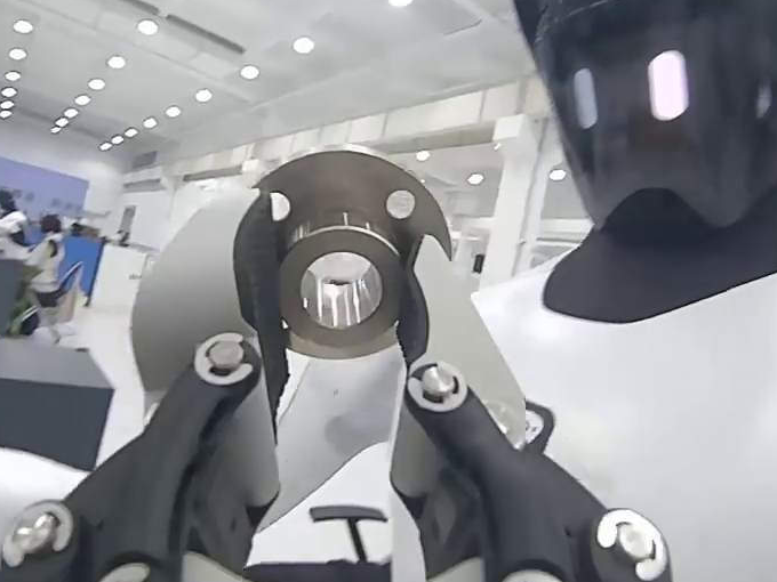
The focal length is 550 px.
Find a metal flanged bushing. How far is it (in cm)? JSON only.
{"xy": [359, 216], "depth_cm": 13.2}
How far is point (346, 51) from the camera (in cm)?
669.1
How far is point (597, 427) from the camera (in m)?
0.261
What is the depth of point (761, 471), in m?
0.221
